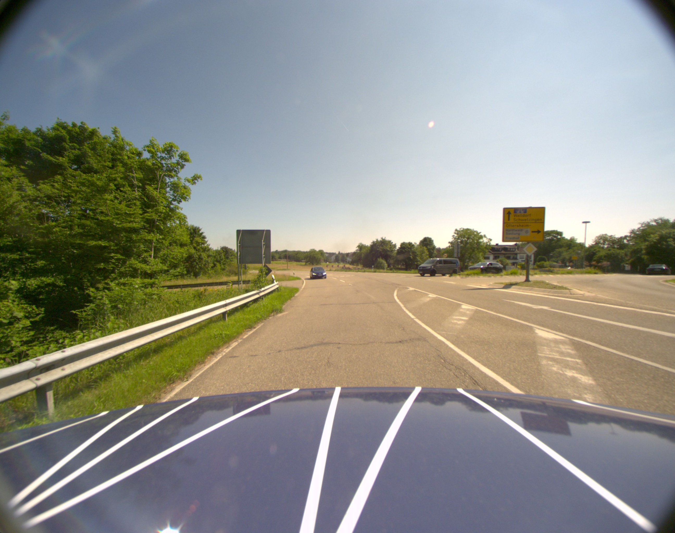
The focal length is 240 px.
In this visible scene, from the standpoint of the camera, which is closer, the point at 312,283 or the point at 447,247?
the point at 312,283

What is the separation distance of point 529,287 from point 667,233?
63424mm

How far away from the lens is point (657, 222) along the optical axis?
233ft

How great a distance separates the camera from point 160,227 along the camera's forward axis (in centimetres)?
1238

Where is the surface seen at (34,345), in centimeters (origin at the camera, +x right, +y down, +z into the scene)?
(-1017, 256, 793)

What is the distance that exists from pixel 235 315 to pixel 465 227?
210 feet

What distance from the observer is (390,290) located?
13922 mm

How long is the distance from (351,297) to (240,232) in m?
7.52

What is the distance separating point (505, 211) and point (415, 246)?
65.4 m

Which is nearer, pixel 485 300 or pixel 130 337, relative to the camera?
pixel 130 337

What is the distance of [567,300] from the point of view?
875cm

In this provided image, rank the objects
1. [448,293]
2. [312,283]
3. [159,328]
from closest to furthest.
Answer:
[159,328] < [448,293] < [312,283]

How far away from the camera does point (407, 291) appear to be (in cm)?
1300

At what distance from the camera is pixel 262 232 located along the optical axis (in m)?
14.0

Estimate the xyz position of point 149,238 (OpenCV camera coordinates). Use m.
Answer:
(-8.77, -1.43, 10.95)

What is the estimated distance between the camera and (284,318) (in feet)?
25.8

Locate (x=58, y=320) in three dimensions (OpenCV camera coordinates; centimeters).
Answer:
(-1161, 211, 981)

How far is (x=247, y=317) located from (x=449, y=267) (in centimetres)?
2385

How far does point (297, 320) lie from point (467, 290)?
9688mm

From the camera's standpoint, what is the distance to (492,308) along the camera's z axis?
7.94 m

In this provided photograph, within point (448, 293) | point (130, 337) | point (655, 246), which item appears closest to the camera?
point (130, 337)

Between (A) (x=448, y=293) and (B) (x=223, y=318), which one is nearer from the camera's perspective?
(B) (x=223, y=318)

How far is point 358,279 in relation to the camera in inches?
969
